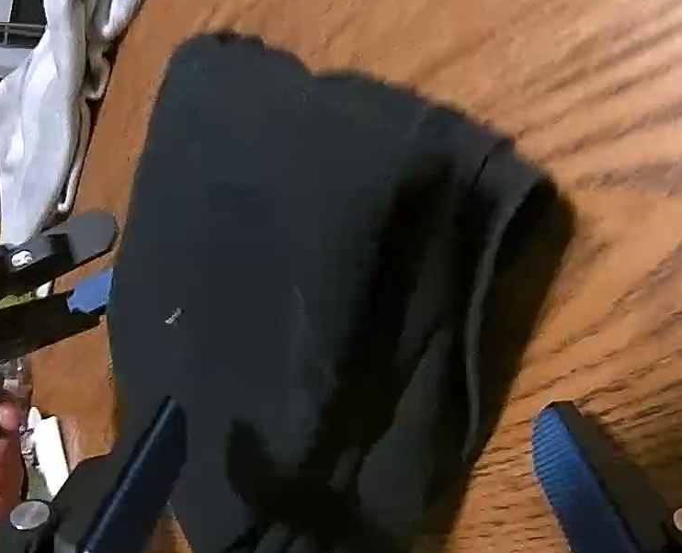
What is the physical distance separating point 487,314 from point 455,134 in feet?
0.16

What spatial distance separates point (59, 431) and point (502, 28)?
0.59 meters

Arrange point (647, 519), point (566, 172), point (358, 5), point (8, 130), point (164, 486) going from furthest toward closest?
point (8, 130) > point (358, 5) > point (566, 172) > point (164, 486) > point (647, 519)

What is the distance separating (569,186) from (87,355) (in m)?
0.43

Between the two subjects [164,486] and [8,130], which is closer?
[164,486]

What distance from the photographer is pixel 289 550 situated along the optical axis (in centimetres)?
16.1

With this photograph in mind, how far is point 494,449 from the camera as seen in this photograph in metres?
0.15

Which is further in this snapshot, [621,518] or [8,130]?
[8,130]

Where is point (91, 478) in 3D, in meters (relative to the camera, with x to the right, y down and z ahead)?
(-0.040, 0.033, 0.082)

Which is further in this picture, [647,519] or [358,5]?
[358,5]

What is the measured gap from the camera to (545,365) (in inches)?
5.35

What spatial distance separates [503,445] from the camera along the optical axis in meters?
0.14

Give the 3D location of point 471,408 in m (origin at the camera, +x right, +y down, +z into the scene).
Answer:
(0.034, 0.035, 0.143)

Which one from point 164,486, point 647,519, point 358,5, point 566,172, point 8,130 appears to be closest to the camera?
point 647,519

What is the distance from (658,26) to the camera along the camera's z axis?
10.9 cm

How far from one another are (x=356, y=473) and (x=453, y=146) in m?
0.09

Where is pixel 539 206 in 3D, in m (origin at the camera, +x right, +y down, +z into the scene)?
(0.050, -0.017, 0.136)

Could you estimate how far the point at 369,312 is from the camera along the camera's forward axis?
137mm

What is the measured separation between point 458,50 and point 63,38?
0.37 m

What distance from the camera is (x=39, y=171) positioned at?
1.594 feet

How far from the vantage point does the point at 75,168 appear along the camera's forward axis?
47.0 cm

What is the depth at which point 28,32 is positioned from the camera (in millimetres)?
2143

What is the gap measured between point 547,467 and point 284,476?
77mm
